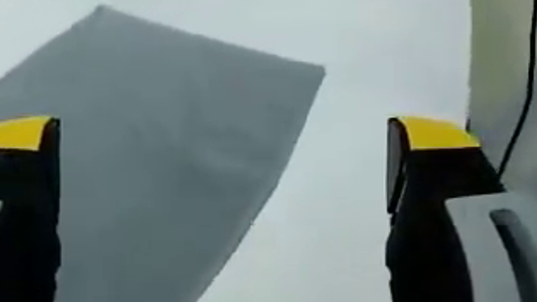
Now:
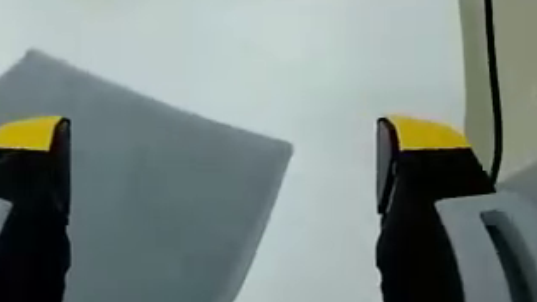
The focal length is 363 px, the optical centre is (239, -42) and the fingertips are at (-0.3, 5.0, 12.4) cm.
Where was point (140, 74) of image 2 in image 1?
[197, 22]
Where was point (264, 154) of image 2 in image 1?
[301, 77]
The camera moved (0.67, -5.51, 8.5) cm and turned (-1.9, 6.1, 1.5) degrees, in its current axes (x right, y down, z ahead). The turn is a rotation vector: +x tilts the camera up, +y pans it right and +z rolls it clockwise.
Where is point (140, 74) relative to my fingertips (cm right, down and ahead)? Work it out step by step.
In image 1: (197, 22)
Lens distortion: too large to triangulate
Depth by eye: about 35.9 cm
Right of the camera: about -10.5 cm
Down from the camera: about 12.2 cm
From the fingertips = (right, down, depth) - fingertips = (-10.5, 12.2, 35.9) - (-0.3, 5.0, 12.4) = (-10.2, 7.2, 23.5) cm
Between the fingers? no
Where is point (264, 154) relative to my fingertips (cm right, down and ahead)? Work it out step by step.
In image 1: (301, 77)
Lens distortion: too large to triangulate
Depth by eye: about 26.4 cm
Right of the camera: about 2.0 cm
Down from the camera: about 16.0 cm
From the fingertips = (right, down, depth) - fingertips = (2.0, 16.0, 26.4) - (-0.3, 5.0, 12.4) = (2.3, 11.0, 14.0) cm
Between the fingers? no
